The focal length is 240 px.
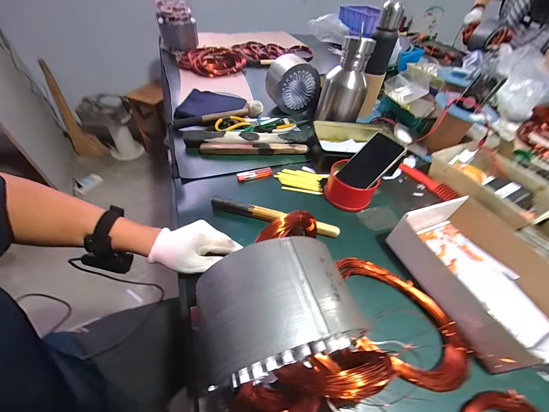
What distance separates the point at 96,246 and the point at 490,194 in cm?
77.4

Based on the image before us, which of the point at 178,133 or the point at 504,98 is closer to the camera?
the point at 178,133

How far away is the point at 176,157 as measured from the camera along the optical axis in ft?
1.968

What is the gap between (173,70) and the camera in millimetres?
996

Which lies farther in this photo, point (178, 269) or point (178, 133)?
point (178, 133)

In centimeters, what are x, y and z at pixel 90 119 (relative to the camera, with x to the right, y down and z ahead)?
(-123.0, -57.8, 159.7)

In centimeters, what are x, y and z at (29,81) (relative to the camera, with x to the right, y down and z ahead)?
(-145.6, -74.2, 142.4)

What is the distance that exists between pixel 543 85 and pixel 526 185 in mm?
613

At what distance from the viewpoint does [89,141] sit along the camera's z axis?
1.738 metres

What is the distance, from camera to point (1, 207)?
310 mm

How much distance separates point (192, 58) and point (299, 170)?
2.776ft

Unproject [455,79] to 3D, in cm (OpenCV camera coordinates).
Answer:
(63.3, -44.3, 84.0)

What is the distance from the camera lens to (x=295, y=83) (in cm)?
75.3

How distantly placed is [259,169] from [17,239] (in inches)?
16.98

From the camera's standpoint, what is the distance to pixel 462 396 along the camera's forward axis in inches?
12.65

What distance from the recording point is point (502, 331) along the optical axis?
312 millimetres

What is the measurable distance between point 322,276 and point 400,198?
0.466 meters

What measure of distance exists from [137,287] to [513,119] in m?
1.757

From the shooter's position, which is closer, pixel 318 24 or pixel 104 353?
pixel 104 353

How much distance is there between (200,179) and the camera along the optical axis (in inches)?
22.06

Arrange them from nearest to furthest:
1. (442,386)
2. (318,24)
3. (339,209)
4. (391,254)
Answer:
(442,386)
(391,254)
(339,209)
(318,24)

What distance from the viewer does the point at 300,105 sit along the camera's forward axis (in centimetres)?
80.6

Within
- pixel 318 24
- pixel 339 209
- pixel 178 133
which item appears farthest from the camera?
pixel 318 24
